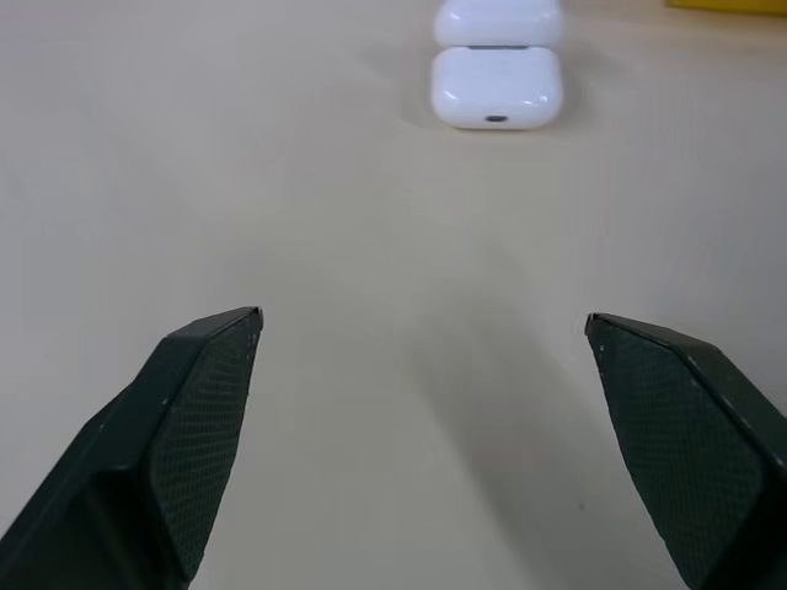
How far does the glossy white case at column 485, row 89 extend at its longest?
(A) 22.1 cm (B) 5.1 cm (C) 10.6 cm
B
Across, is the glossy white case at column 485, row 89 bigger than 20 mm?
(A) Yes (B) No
A
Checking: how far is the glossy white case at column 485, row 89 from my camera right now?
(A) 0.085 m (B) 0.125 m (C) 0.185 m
C
